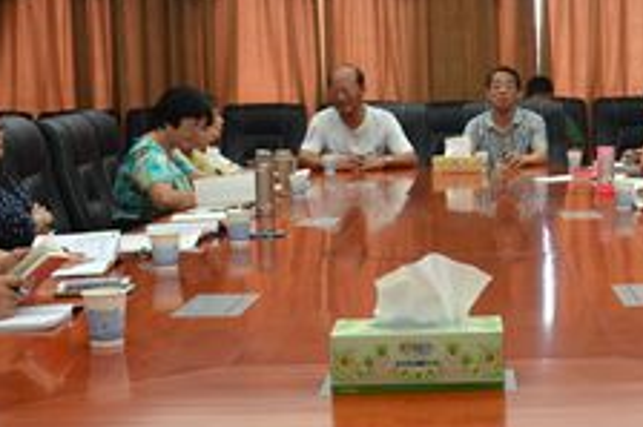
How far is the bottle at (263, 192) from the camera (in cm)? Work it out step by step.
Edge pixels: (261, 154), (266, 230)
Actual size ≈ 25.5 cm
Apparent size = √((266 - 261)² + (230 - 154)²) = 76 px
Focal length ≈ 1290 px
Depth = focal length × actual size / apparent size = 1290 × 25.5 / 76 = 432.8 cm
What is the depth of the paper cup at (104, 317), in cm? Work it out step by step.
Edge pixels: (103, 286), (103, 347)
Actual size ≈ 9.3 cm
Apparent size = 347 - 286 = 61 px
Depth = focal length × actual size / apparent size = 1290 × 9.3 / 61 = 196.7 cm
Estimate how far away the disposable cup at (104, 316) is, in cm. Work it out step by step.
Edge pixels: (104, 287), (104, 345)
Actual size ≈ 9.1 cm
Apparent size = 345 - 287 = 58 px
Depth = focal length × actual size / apparent size = 1290 × 9.1 / 58 = 202.4 cm
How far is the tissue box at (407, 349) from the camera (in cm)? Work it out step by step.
Edge pixels: (328, 356), (505, 352)
Actual size ≈ 23.3 cm
Apparent size = √((505 - 328)² + (356 - 352)²) = 177 px
Depth = focal length × actual size / apparent size = 1290 × 23.3 / 177 = 169.8 cm
